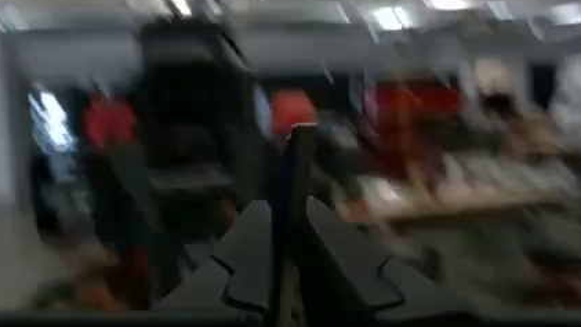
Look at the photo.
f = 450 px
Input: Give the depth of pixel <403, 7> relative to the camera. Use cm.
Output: I'd say 497.2 centimeters.
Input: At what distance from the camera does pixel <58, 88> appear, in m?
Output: Approximately 4.551 meters.
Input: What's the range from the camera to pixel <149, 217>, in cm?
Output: I'd say 22.2 centimeters.
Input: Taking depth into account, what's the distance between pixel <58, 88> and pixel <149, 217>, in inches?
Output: About 198.5 inches apart.
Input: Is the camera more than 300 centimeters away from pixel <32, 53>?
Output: yep
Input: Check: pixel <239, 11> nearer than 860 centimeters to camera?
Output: yep
